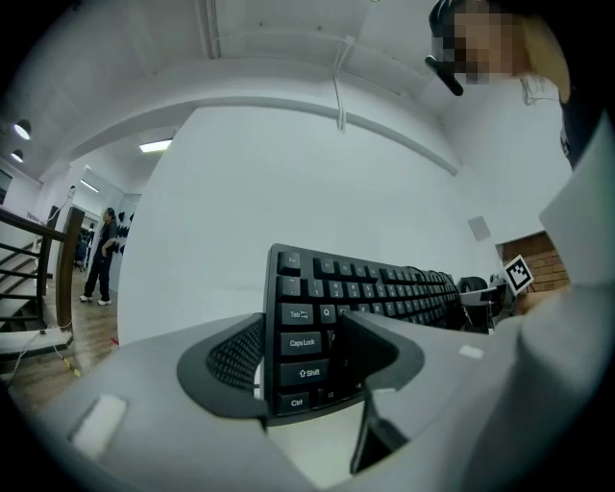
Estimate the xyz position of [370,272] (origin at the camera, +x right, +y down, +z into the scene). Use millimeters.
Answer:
(56, 24, 116)

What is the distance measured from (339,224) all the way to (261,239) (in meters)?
0.33

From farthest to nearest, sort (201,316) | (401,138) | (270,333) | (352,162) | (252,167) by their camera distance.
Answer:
(401,138)
(352,162)
(252,167)
(201,316)
(270,333)

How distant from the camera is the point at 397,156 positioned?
81.7 centimetres

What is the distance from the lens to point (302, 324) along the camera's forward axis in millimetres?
84

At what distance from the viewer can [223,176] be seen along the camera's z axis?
23.06 inches

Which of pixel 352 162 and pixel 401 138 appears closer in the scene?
pixel 352 162

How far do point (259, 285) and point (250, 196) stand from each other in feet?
1.23

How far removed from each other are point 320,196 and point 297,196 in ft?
0.34

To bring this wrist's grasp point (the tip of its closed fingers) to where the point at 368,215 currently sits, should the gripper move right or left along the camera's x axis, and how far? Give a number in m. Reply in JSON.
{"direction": "right", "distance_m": 0.297}

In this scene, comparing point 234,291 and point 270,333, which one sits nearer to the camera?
point 270,333

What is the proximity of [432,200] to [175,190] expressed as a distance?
5.016 ft

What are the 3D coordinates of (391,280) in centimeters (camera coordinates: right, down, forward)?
(7.8, 3.3, 11.8)

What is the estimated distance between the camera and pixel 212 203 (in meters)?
0.55

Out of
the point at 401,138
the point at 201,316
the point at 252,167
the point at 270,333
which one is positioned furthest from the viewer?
the point at 401,138

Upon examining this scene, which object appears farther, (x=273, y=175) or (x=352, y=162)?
(x=352, y=162)

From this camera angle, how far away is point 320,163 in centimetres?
67.9

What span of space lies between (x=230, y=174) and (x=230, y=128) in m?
0.36

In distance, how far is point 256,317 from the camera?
8.0 centimetres

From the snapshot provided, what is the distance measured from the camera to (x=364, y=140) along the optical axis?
789mm

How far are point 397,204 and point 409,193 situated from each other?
0.541 feet

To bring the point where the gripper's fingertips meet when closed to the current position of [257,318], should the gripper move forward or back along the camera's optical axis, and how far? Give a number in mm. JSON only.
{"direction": "back", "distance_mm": 30}

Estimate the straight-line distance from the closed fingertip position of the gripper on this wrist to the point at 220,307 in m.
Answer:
0.52

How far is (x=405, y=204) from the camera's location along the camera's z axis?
721 mm

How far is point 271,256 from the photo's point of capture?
0.10m

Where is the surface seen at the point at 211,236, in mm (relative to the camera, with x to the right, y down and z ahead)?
(-374, -29, 525)

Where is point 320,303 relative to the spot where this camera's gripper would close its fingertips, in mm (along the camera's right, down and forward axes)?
(3, -12, -13)
